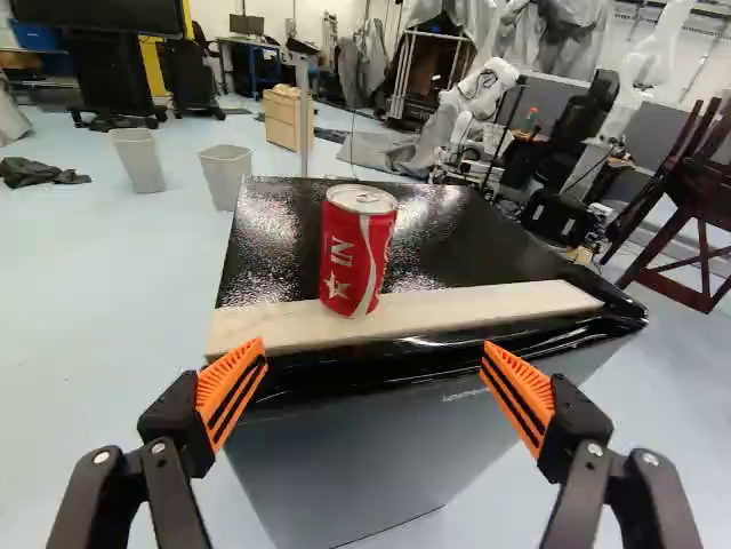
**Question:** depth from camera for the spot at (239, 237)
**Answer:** It's 0.34 metres away.

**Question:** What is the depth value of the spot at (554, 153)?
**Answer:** The spot at (554, 153) sits about 2.21 metres away.

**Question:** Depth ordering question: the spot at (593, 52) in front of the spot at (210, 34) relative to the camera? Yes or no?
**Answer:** Yes.

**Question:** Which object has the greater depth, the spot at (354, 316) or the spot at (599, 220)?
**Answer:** That's the spot at (599, 220).

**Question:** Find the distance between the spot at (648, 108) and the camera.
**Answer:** It's about 2.43 metres away.

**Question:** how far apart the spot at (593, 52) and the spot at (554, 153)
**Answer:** I'd say 1.95 metres.

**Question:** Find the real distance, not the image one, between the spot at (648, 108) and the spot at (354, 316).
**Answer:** My estimate is 3.72 metres.

